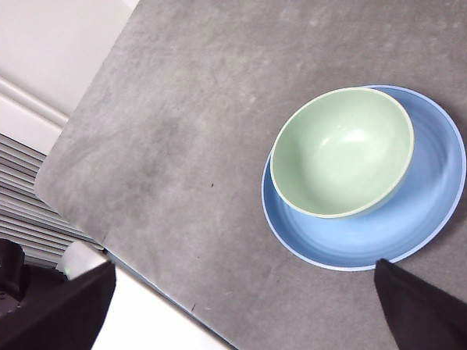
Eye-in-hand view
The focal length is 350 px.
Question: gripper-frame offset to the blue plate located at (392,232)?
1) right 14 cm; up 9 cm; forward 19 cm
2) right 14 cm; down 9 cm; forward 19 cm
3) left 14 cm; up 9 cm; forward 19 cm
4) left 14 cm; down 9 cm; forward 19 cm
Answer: 2)

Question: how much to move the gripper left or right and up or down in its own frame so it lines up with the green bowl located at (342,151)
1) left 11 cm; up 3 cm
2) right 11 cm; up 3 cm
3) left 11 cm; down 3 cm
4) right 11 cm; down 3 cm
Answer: 4)

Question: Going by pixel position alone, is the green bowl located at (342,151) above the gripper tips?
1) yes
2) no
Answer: 1)

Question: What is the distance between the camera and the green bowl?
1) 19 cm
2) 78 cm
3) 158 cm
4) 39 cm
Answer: 4)

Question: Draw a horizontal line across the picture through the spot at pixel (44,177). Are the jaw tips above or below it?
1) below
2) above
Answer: 1)

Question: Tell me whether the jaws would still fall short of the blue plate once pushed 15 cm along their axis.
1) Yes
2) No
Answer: 1)

